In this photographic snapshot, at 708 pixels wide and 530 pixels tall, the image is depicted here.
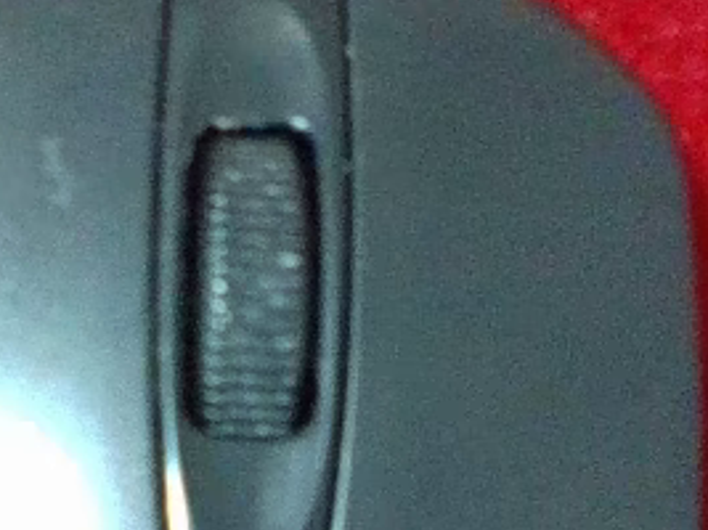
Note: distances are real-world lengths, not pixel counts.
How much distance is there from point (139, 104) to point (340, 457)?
25 millimetres

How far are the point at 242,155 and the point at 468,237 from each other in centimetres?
1.5

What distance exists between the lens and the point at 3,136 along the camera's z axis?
9.8cm

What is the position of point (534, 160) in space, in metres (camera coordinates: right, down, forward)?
(0.011, -0.007, 0.106)

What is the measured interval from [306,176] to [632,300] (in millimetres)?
23

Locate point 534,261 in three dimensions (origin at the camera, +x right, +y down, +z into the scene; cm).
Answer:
(1.1, 0.0, 10.4)

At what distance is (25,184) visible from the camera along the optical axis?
0.097 meters

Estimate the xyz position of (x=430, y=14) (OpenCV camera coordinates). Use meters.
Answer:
(0.005, -0.016, 0.107)

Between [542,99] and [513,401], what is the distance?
2.1cm

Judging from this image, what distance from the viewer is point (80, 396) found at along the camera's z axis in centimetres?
9.4

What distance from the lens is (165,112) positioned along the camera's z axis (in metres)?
0.098

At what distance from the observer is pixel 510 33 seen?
10.9cm

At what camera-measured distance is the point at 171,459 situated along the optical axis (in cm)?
9.3

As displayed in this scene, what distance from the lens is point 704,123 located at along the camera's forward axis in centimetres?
13.4

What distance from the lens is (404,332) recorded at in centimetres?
9.8

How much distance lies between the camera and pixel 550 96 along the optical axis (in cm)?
10.8

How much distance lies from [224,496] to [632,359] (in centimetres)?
2.9
